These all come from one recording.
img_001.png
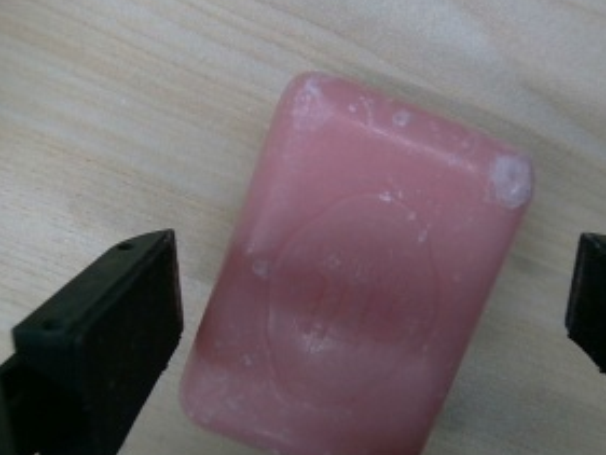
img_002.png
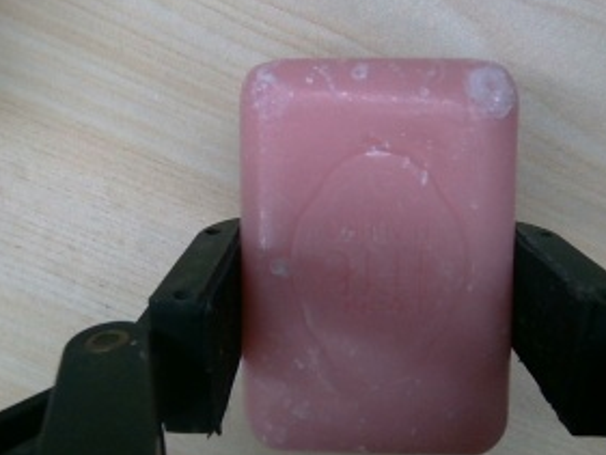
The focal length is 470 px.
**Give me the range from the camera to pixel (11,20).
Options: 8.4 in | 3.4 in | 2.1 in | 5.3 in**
5.3 in

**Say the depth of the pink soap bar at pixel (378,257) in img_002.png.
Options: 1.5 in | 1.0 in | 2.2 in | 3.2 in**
3.2 in

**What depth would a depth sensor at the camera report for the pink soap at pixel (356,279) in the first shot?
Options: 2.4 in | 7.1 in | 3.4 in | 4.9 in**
3.4 in

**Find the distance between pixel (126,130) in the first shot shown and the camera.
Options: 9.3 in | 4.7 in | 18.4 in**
4.7 in

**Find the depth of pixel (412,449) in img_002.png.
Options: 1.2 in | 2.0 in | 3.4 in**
3.4 in

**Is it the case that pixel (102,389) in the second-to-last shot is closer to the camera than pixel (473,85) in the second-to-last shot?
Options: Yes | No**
Yes

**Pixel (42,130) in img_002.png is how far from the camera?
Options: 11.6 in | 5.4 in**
5.4 in

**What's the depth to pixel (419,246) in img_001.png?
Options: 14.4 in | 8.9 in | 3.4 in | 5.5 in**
3.4 in

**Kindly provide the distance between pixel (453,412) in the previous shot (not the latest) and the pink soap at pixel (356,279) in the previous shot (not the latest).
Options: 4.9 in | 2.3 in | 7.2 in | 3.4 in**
2.3 in

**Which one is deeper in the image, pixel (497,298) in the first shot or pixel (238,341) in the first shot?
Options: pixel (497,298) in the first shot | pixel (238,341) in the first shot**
pixel (497,298) in the first shot

